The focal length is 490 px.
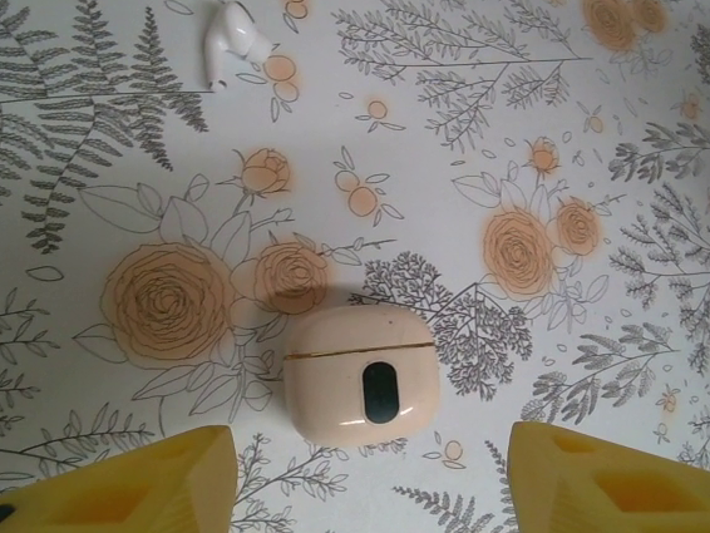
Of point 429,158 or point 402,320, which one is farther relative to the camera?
point 429,158

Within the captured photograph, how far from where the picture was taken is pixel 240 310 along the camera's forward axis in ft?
0.544

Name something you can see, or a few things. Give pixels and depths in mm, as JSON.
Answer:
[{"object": "closed cream-coloured case", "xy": [363, 374], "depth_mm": 153}]

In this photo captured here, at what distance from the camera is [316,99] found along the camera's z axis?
195mm

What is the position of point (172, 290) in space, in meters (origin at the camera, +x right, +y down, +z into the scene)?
(-0.059, 0.008, 0.159)

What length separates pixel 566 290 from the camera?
0.741ft

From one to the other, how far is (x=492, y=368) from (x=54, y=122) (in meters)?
0.181

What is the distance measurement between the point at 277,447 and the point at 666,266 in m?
0.224

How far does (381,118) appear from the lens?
0.205m

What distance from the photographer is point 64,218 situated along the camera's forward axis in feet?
0.495

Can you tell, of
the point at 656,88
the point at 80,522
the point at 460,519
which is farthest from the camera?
the point at 656,88

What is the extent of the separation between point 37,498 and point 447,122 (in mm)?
199

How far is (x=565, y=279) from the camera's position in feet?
0.745

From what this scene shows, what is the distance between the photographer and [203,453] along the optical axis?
80 millimetres

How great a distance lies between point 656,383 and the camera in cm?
23.7

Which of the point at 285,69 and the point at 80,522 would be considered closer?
the point at 80,522

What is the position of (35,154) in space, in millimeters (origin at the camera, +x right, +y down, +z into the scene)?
(-99, -35, 151)

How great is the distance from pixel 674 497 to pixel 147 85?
7.17 inches
